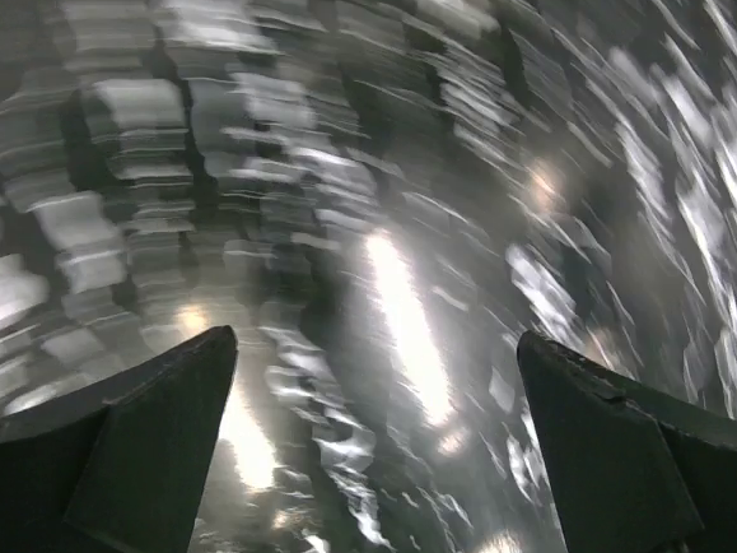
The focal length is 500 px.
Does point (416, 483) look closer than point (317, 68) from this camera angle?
No

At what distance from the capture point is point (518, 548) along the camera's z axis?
33.4 cm

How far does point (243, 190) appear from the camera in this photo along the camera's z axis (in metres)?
0.284

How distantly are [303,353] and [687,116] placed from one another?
29.9 cm

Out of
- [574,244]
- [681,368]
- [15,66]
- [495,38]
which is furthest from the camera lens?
[681,368]

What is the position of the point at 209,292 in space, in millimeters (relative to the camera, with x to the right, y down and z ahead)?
(-91, 9, 286)

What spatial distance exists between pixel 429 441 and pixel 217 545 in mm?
144

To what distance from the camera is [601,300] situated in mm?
327

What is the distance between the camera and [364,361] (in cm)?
30.4

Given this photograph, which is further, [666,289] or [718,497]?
[666,289]

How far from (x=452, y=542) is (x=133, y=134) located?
0.317 m

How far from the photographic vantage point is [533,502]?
0.332 metres

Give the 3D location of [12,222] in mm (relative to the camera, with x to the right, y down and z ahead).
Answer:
(-189, -29, 266)

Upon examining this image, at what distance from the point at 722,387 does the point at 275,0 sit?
0.396m

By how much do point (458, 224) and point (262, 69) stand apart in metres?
0.145

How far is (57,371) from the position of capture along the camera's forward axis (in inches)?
10.88

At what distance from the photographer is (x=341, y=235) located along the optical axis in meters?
0.295

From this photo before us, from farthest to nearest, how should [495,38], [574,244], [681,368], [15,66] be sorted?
[681,368] > [574,244] > [495,38] > [15,66]

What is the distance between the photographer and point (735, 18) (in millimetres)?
326

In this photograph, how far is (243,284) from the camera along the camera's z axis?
289 millimetres

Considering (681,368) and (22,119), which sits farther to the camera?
(681,368)

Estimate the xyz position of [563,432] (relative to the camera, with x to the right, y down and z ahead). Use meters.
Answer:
(0.045, 0.036, 0.113)

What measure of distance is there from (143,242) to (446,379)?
0.645ft
